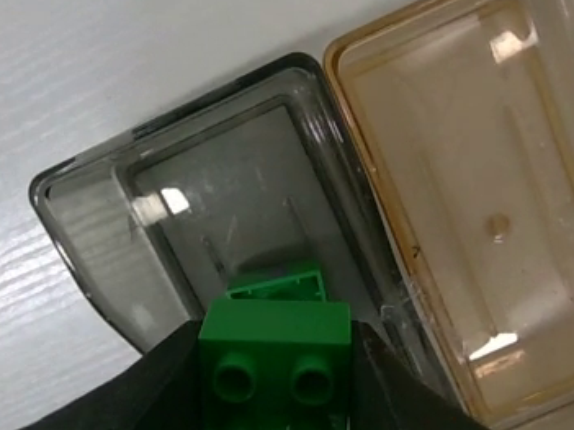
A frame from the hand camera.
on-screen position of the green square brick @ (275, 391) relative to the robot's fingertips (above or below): below
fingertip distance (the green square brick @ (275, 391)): 17 mm
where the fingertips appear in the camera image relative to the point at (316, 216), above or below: below
